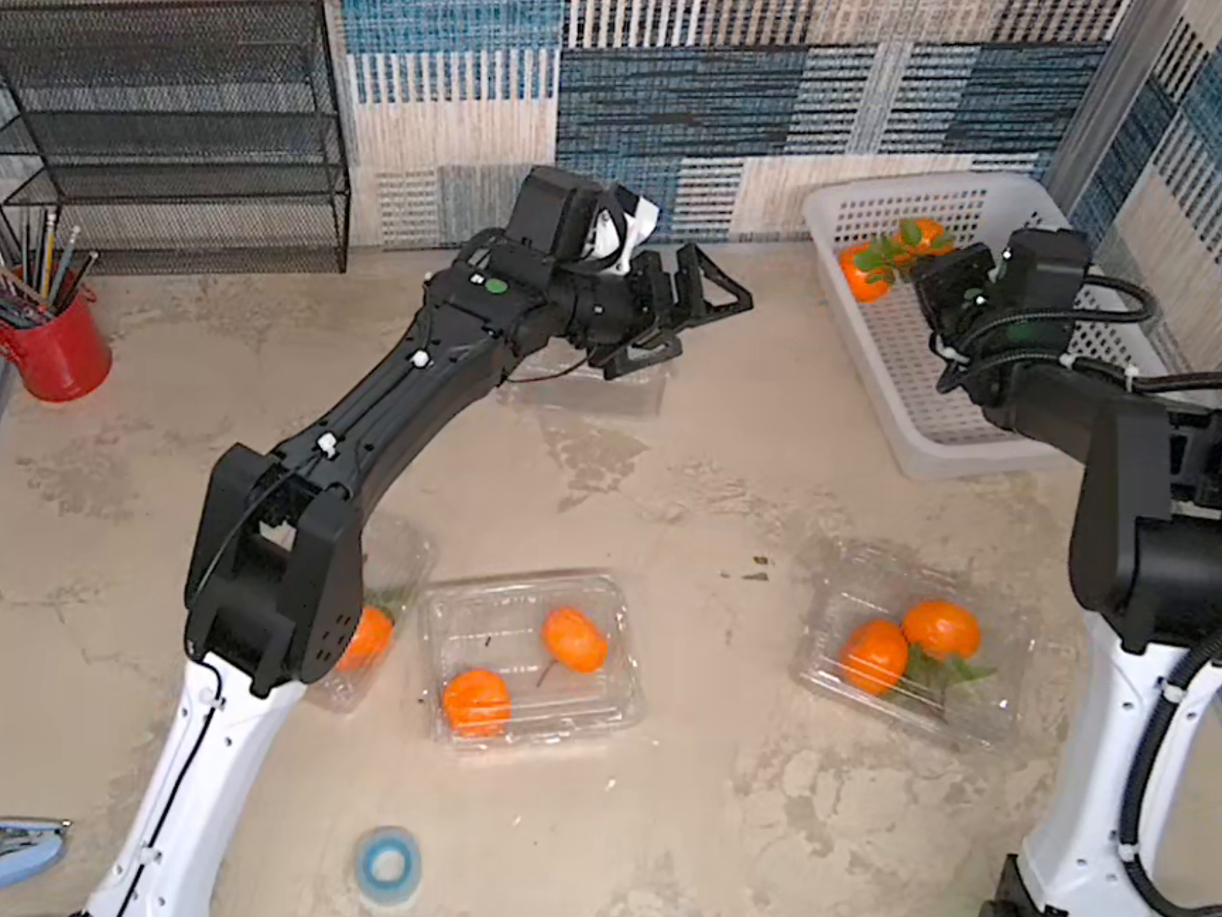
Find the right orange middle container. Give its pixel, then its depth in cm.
(568, 632), 88.8 cm
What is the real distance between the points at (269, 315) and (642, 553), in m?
0.49
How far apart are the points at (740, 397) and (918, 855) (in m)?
0.43
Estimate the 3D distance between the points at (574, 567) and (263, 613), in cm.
44.5
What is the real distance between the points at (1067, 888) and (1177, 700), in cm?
14.7
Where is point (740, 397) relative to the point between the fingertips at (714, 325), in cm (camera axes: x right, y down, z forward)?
6.0, 6.7, 15.4
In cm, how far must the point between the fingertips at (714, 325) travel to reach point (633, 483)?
20.1
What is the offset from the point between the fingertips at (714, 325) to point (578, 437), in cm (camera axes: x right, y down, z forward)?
-10.1, 10.7, 16.3
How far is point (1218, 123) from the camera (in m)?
0.96
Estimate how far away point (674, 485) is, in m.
1.04
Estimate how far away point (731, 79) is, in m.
1.11
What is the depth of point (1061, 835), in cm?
65.5
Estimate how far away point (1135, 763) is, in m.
0.62
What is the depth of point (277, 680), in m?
0.62
